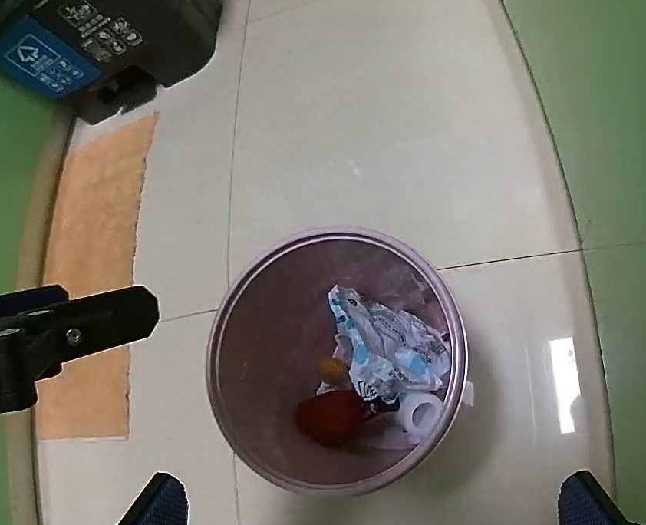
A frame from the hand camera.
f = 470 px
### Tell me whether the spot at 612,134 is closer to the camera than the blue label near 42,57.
Yep

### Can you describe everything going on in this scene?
A pinkish bin holding some rubbish, including a crumpled white and blue wrapper and a white roll, stands on a pale tiled floor between green walls. A black object with a blue label sits in the upper left, near an orange-tan patch on the floor. Dark parts of a gripper reach in from the left and bottom edges.

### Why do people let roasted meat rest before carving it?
Resting helps the meat keep more of its juices when it's cut.

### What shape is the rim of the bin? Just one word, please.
Round

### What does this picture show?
It shows a view down into a pinkish bin with some rubbish in it, standing on a shiny tiled floor.

